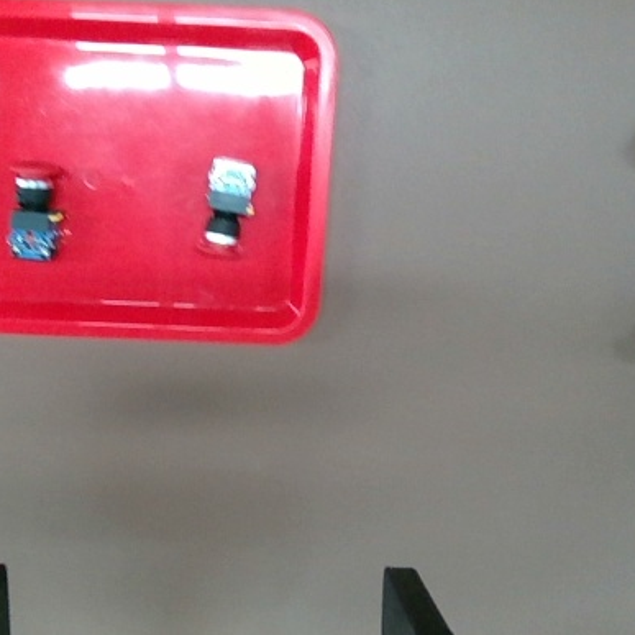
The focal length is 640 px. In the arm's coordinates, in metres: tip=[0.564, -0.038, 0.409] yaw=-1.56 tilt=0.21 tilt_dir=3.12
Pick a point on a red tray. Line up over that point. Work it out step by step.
Red tray: pixel (135, 253)
Where the gripper would land: (229, 270)
Gap right in the picture ≈ -0.082 m
Gap up in the picture ≈ 0.017 m
Picture right, in the arm's axes = (cos(yaw), sin(yaw)) = (cos(-1.56), sin(-1.56)) = (0.011, -1.000)
Picture up, in the arm's axes = (-sin(yaw), cos(yaw)) = (1.000, 0.011)
Move = gap right * picture right + gap up * picture up = -0.082 * (0.011, -1.000) + 0.017 * (1.000, 0.011) = (0.016, 0.082) m
New position = tip + move = (0.564, -0.038) + (0.016, 0.082) = (0.580, 0.044) m
Distance to move = sqrt(0.016^2 + 0.082^2) = 0.084 m
Lined up before moving (within 0.02 m)? 0.084 >= 0.02, so no
